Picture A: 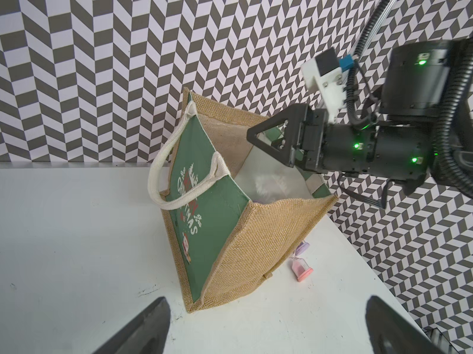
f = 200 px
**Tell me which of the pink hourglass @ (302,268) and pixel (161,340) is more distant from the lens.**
the pink hourglass @ (302,268)

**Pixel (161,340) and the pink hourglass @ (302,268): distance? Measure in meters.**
That's roughly 0.413 m.

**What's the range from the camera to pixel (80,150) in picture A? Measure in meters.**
About 0.436 m.

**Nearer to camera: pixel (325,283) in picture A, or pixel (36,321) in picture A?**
Should be pixel (36,321) in picture A.

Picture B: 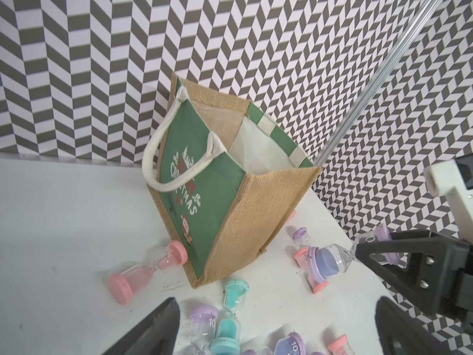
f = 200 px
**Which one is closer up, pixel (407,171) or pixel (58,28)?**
Pixel (58,28) is closer.

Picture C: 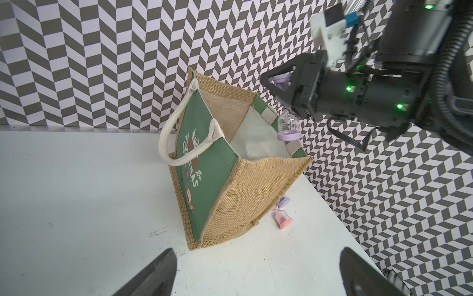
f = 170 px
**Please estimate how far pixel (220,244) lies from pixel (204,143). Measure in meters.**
Somewhere around 0.232 m.

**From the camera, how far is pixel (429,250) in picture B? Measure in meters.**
Its depth is about 0.151 m.

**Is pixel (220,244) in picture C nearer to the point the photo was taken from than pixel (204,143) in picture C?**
no

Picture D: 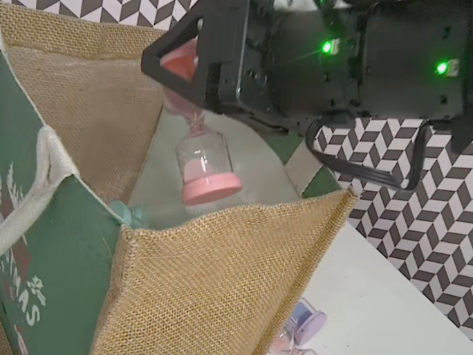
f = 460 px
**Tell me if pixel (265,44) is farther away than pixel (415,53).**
yes

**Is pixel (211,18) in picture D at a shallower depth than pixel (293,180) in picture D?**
yes

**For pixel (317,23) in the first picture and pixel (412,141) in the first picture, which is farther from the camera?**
Pixel (317,23) in the first picture is more distant.

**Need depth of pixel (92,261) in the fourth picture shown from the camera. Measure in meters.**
The camera is 0.218 m from pixel (92,261) in the fourth picture shown.

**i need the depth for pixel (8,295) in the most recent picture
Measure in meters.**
Around 0.324 m.

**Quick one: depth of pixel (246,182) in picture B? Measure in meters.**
It's 0.240 m away.

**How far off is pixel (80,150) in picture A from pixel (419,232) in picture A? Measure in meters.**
Approximately 0.875 m.

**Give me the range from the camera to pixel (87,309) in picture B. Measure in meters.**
Roughly 0.282 m.

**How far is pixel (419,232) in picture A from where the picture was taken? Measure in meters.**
Depth: 0.524 m.

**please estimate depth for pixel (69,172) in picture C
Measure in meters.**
Pixel (69,172) in picture C sits about 0.316 m away.

